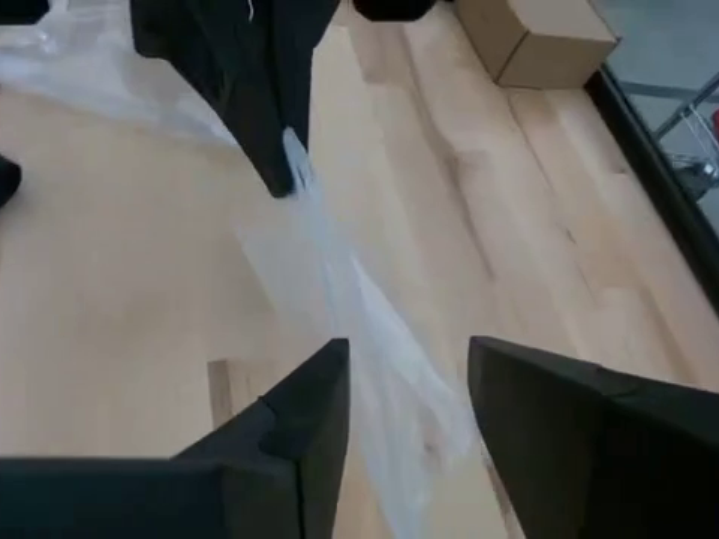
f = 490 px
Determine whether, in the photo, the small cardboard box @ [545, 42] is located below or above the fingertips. above
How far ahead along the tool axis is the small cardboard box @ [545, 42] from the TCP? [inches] approx. 13.3in
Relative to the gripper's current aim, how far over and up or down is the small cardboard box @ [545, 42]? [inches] 5.4in right, 3.7in up
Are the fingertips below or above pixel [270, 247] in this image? below
